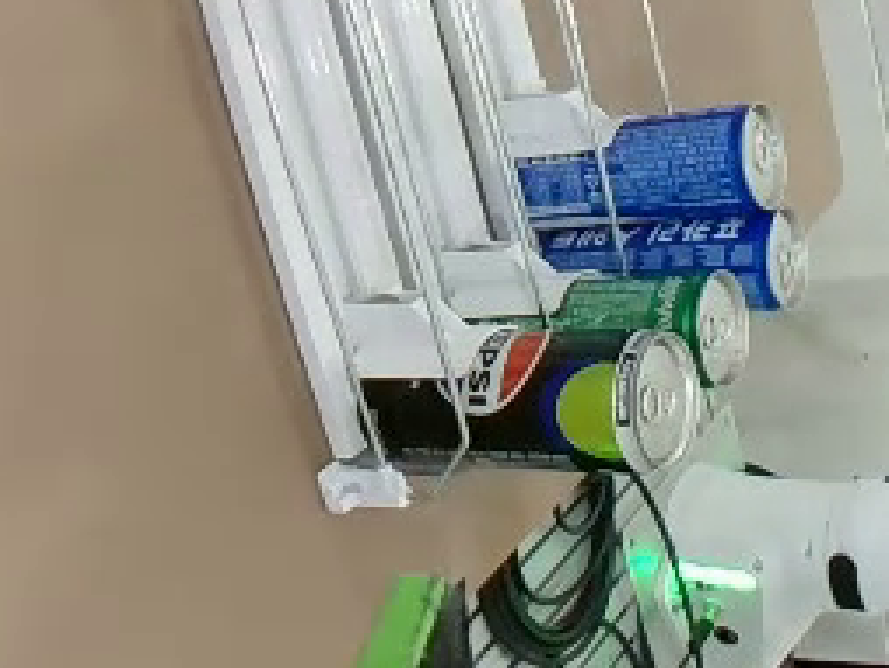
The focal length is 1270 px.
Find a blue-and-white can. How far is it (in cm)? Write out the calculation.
Pixel: (705, 159)
Edge pixels: (520, 176), (785, 154)
Span in the image = √((785 − 520)² + (176 − 154)²) = 266 px
Actual span ≈ 13.4 cm
Depth = focal length × actual span ÷ span in the image = 1270 × 13.4 ÷ 266 = 64.0 cm
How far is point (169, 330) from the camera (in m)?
0.455
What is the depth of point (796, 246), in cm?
62.9
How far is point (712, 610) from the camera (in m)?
1.008
